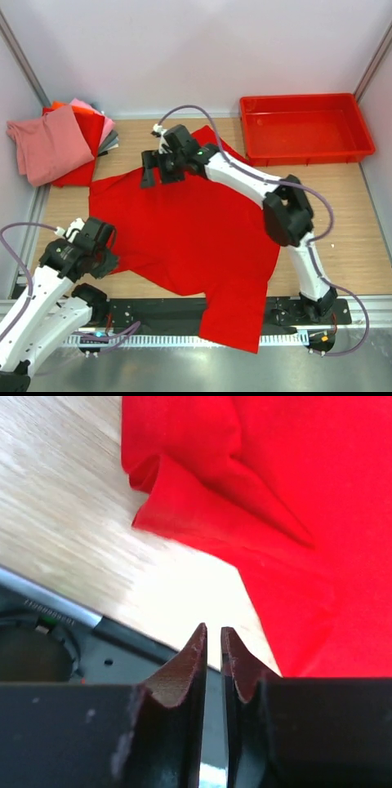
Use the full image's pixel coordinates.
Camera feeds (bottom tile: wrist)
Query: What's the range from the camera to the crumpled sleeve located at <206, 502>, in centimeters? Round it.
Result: About 18 cm from the camera.
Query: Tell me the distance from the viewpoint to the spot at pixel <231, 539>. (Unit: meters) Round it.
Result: Estimated at 0.20 m.
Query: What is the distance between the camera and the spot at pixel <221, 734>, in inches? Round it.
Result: Roughly 12 in from the viewpoint.
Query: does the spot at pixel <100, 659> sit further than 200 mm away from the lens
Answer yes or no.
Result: Yes.
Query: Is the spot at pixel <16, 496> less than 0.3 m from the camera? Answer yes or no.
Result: Yes.
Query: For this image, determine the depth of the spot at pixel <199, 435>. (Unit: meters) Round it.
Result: The camera is 0.17 m from the spot at pixel <199, 435>.
